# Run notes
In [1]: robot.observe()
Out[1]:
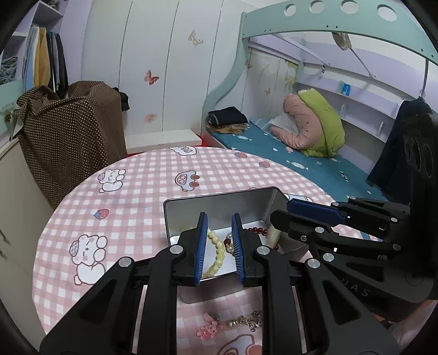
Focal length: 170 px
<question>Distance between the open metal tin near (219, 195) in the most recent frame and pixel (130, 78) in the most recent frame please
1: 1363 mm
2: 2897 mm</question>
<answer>1</answer>
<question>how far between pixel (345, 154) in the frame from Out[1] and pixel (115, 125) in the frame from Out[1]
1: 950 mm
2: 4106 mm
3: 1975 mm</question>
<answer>3</answer>
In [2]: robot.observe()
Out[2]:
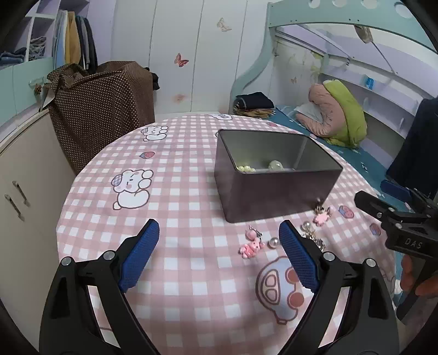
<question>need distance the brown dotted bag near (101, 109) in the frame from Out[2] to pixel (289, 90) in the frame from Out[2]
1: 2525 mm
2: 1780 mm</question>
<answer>2</answer>
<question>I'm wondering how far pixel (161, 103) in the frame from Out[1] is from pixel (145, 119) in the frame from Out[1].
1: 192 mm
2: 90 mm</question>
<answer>1</answer>
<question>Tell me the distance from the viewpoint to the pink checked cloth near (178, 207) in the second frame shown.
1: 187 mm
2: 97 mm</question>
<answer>1</answer>
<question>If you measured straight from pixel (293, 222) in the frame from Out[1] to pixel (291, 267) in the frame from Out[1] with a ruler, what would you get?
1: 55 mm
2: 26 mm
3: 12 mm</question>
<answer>1</answer>
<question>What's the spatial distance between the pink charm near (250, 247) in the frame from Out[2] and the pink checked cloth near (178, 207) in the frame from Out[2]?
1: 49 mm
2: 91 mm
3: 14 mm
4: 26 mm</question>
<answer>2</answer>
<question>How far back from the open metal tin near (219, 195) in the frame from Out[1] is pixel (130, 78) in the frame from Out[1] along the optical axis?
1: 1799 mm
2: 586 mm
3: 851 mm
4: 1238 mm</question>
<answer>3</answer>
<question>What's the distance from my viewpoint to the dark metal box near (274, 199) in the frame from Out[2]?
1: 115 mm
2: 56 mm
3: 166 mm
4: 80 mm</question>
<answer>3</answer>
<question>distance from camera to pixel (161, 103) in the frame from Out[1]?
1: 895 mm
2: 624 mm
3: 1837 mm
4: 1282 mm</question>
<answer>4</answer>
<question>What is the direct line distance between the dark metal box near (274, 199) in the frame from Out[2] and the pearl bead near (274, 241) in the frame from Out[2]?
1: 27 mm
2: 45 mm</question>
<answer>2</answer>
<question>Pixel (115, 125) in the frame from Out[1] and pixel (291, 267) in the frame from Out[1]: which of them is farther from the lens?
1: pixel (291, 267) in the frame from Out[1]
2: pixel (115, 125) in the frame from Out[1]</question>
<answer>2</answer>
